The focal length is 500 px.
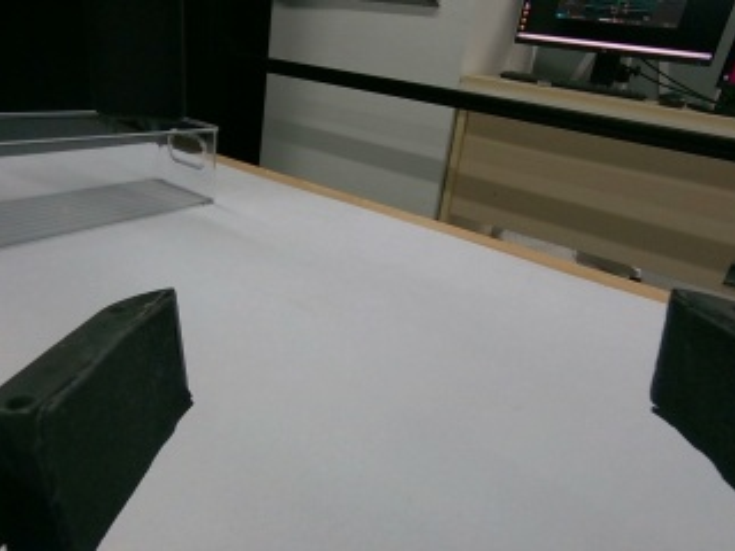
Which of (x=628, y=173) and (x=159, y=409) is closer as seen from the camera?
(x=159, y=409)

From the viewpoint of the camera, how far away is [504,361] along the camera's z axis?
0.299m

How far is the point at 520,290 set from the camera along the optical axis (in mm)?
399

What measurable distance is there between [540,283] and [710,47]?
149.4cm

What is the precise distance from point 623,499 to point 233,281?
0.263 m

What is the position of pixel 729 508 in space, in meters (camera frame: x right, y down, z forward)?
(0.156, 0.100, 0.211)

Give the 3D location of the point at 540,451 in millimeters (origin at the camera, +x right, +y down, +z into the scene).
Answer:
(81, 82, 231)

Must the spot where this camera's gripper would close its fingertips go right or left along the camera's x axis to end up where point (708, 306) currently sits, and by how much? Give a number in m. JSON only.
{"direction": "right", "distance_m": 0.047}

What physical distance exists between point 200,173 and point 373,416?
0.336 m

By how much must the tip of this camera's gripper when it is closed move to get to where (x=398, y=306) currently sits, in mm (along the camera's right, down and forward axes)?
(11, 15, 234)

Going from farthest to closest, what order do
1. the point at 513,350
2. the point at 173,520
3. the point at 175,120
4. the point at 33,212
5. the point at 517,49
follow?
the point at 517,49, the point at 175,120, the point at 33,212, the point at 513,350, the point at 173,520

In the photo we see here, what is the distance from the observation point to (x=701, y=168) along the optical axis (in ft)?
3.982

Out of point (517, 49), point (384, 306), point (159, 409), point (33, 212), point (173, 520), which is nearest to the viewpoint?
point (159, 409)

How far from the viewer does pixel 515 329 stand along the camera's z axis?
337 mm

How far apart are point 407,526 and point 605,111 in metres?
1.317

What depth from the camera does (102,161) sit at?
45.8cm

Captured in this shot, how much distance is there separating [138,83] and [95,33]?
0.162 ft

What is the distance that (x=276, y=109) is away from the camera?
182.7 cm

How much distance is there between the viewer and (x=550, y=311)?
0.371 meters

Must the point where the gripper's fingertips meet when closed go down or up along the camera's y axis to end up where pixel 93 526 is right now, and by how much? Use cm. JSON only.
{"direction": "down", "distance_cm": 2.7}

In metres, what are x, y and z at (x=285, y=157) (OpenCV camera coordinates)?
(-0.305, -0.445, 1.881)

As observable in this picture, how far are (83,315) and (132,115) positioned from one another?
226 millimetres

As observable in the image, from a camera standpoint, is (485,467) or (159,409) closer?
(159,409)

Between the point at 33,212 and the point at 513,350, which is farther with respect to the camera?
the point at 33,212

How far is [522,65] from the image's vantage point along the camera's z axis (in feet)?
6.280

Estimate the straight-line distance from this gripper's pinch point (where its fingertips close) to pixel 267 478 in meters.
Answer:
0.123

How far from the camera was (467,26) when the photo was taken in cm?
137.7
